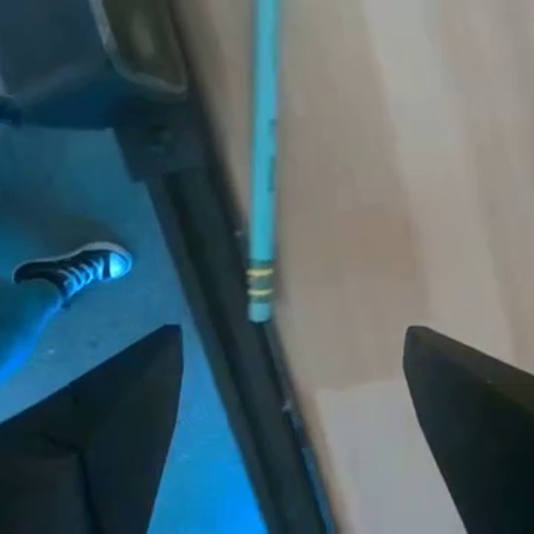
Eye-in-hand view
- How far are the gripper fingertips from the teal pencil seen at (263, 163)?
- approximately 62 mm
